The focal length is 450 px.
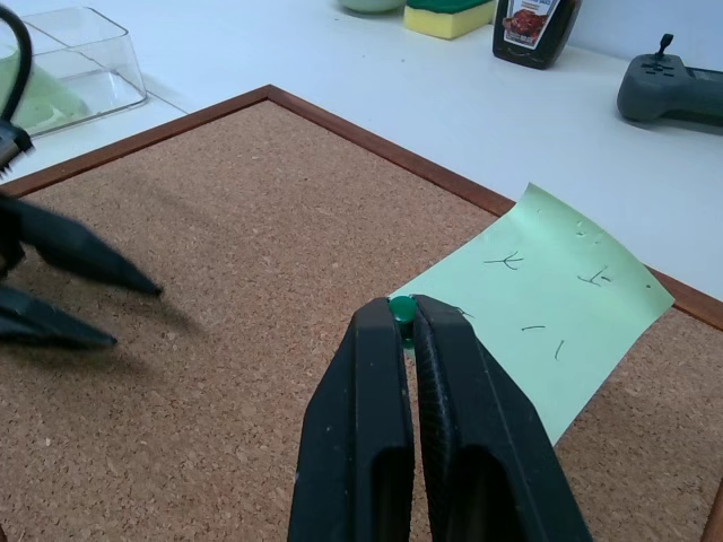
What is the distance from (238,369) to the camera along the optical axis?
0.604ft

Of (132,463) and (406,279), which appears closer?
(132,463)

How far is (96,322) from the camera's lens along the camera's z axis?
199 mm

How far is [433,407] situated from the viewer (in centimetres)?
6.9

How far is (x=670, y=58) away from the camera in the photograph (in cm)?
37.8

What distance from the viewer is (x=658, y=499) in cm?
15.1

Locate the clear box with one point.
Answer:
[69, 62]

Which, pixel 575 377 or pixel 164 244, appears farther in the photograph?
pixel 164 244

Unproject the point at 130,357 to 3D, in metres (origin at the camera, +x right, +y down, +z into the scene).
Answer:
(-0.096, 0.037, 0.187)

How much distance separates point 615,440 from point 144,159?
306 millimetres

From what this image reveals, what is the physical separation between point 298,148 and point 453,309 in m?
0.24

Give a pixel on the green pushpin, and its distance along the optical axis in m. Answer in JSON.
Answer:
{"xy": [401, 307], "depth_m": 0.097}

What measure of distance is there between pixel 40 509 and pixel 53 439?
25mm

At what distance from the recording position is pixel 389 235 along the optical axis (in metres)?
0.24

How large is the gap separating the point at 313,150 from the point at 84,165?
5.92 inches

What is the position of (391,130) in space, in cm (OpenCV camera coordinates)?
(2.9, -11.5, 36.0)

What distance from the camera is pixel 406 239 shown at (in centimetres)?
24.2

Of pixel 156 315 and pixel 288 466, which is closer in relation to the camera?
pixel 288 466

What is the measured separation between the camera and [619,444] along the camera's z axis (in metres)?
0.16
